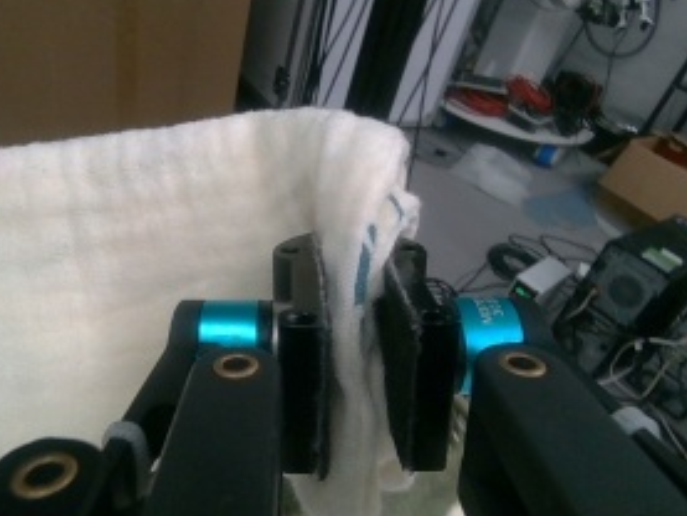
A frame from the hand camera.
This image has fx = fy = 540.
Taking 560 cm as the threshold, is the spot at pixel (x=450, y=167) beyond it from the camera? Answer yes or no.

No.

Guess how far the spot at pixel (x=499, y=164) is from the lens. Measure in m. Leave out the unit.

2.477

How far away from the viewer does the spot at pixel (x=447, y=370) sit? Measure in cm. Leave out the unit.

6.9

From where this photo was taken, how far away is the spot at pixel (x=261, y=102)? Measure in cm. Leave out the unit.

224.1

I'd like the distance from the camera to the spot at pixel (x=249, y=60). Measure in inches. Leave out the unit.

88.2

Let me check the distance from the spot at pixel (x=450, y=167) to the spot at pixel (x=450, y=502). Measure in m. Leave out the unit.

2.239

